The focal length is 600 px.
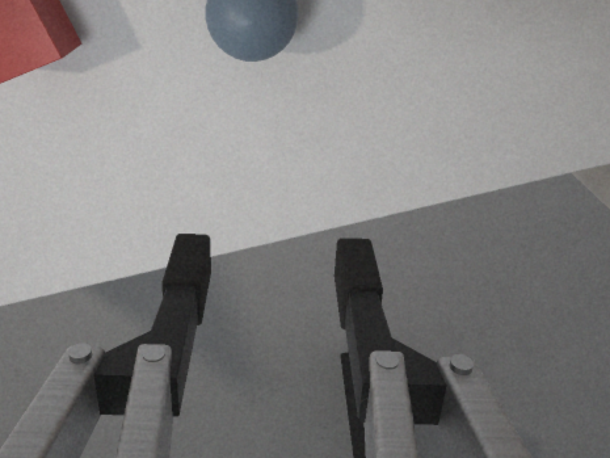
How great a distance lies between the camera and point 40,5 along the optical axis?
34.4 cm

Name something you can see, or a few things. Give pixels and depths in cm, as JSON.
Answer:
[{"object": "block", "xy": [12, 15], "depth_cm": 33.9}, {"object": "ball", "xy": [251, 13], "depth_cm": 33.1}]

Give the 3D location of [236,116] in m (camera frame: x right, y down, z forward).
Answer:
(-0.048, -0.080, 0.418)

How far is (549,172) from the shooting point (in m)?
0.449

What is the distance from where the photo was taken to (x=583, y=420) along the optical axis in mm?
1912

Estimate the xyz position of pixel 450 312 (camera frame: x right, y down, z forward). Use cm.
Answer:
(39.8, 22.8, 169.7)

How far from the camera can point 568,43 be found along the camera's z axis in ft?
1.321

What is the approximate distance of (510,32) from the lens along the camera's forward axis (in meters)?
0.397

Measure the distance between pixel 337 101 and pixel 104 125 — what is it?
6.58 inches

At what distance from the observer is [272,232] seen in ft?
1.530

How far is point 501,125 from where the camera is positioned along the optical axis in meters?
0.429

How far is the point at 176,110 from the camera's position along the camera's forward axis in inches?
16.32
